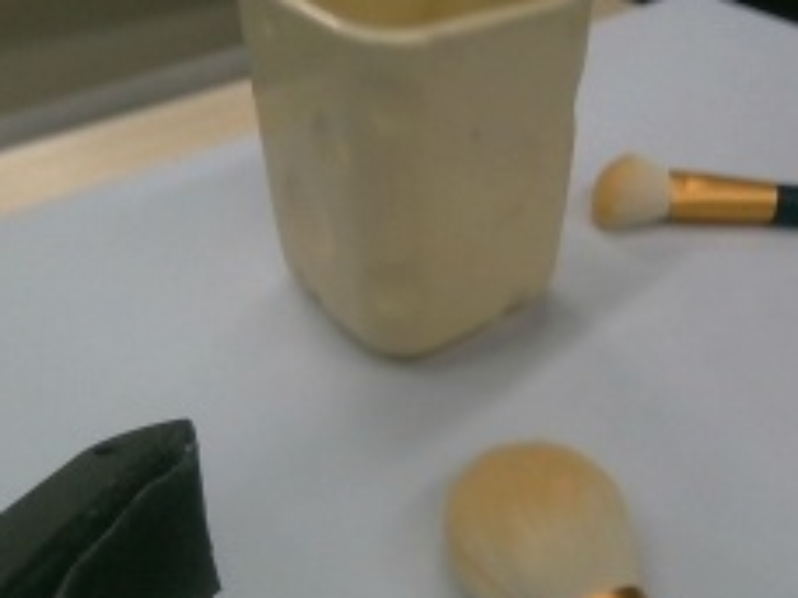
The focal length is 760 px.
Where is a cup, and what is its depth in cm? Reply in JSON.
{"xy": [411, 71], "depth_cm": 18.3}
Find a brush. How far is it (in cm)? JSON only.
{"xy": [544, 561], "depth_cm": 17.4}
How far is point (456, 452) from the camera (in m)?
0.23
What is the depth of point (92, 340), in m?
0.26
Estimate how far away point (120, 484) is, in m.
0.07
